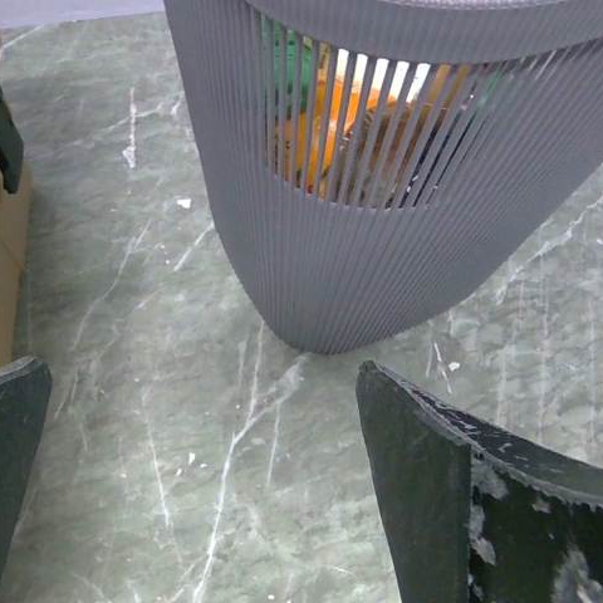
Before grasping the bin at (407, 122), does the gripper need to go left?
No

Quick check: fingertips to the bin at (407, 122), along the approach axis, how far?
9.1 cm

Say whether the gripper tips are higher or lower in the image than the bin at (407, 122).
Lower

